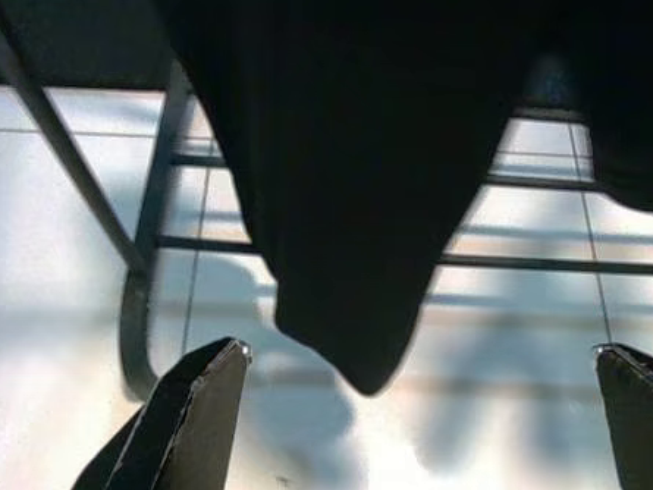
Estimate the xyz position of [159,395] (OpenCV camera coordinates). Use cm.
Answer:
(-2.4, 2.2, 8.7)

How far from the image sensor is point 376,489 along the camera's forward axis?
65.1cm

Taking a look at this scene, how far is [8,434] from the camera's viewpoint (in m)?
0.669

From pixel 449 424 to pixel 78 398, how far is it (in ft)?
1.389

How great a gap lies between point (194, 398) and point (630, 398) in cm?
7.0

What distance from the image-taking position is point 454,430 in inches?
26.67

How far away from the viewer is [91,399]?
2.249 feet

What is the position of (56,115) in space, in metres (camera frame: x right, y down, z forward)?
(-0.189, -0.091, 0.445)

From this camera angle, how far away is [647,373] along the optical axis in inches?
3.57

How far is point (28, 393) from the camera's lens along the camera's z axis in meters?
0.688

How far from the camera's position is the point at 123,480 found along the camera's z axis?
72 mm

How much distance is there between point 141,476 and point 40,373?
702mm

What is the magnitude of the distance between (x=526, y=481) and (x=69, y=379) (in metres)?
0.536

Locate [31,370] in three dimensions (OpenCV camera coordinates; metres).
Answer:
(-0.332, 0.143, 0.698)

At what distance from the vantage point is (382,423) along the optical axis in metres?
0.683

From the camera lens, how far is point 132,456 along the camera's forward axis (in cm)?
7.6

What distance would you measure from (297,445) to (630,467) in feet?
2.023
